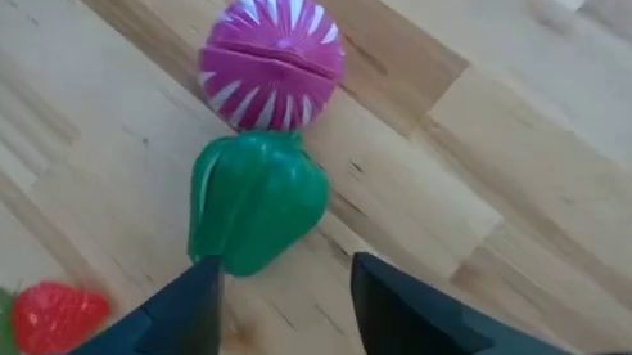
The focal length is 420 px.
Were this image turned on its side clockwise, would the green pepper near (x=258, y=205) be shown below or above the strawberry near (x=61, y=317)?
Below.
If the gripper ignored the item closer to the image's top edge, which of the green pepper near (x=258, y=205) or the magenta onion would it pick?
The green pepper.
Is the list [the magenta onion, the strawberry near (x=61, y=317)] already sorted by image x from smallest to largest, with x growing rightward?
No.
